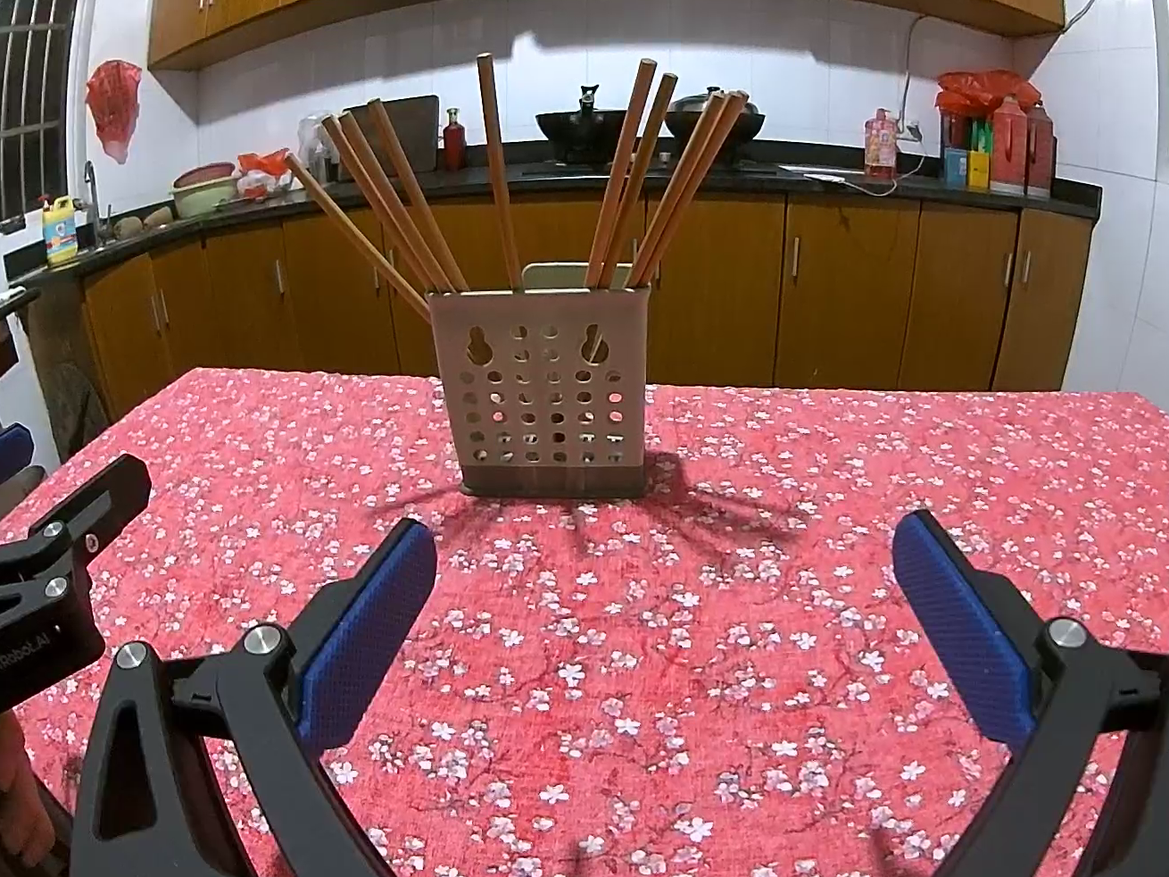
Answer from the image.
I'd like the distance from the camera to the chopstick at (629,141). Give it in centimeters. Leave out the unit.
24

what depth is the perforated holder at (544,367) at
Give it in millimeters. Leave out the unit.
318

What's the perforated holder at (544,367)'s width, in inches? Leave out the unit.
5

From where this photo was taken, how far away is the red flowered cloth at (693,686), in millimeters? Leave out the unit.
219

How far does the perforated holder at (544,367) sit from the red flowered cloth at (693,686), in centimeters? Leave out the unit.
19

